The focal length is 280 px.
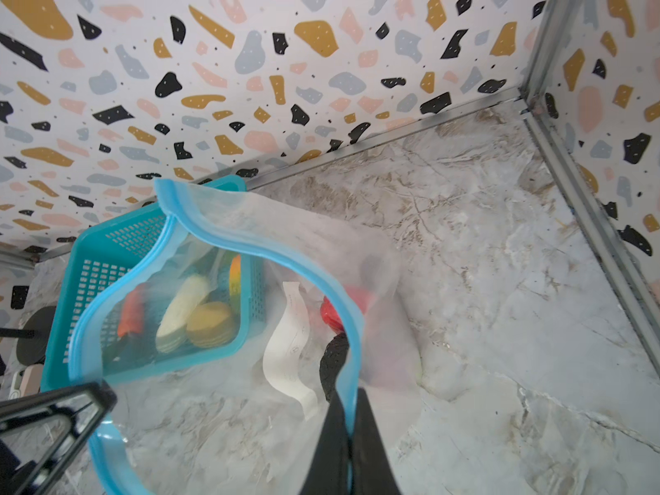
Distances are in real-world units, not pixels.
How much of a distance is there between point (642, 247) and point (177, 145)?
0.744 m

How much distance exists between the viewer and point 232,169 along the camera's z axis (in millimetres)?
592

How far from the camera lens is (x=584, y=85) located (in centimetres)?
37.6

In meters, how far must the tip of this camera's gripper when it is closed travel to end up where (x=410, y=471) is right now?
0.334

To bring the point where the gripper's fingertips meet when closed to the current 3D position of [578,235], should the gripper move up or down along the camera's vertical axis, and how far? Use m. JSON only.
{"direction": "up", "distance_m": 0.065}

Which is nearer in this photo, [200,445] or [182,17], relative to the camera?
[182,17]

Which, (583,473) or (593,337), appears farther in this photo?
(593,337)

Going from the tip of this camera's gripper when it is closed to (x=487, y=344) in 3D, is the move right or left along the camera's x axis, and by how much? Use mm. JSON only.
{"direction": "right", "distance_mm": 203}

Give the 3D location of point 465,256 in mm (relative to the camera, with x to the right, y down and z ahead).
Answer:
(202, 13, 397)

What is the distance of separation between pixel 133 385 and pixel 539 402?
629mm

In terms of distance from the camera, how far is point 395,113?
0.509 m

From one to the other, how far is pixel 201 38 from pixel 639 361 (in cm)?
65.5

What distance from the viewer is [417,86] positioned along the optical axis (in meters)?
0.465

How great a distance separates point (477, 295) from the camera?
0.375 meters

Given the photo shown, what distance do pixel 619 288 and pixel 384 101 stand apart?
0.429 meters

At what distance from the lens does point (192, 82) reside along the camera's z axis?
428mm

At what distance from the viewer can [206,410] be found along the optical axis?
0.455 meters

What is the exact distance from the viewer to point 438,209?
435 mm

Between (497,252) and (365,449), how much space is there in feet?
1.301

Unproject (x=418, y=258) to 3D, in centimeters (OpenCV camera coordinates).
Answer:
(13.8, 1.5, 42.0)

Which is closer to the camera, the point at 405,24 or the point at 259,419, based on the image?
the point at 405,24

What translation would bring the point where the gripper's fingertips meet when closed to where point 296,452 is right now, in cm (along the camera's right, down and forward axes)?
(-5.0, 21.5, 29.5)

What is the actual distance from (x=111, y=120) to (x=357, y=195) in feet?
1.350

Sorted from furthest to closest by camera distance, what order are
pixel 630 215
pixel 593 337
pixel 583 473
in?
pixel 630 215 → pixel 593 337 → pixel 583 473

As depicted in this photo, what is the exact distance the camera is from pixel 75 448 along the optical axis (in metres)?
0.134

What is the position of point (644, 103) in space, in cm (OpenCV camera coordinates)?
(37.3, -16.0, 30.1)

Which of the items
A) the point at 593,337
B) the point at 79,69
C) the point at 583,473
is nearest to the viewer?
the point at 583,473
